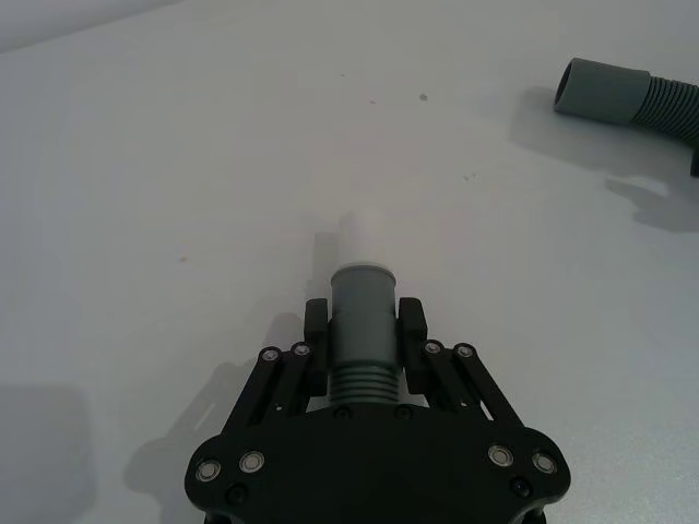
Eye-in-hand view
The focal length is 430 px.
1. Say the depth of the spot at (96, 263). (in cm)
Approx. 14.9 cm.
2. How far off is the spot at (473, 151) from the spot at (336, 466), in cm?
Approx. 16.5 cm.
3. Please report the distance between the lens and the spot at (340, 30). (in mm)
Approx. 237 mm.
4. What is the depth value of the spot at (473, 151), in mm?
Approx. 208 mm.
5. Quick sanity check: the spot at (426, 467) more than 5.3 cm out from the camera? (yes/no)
Yes.
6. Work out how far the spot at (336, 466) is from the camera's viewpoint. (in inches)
Approx. 3.6 in.
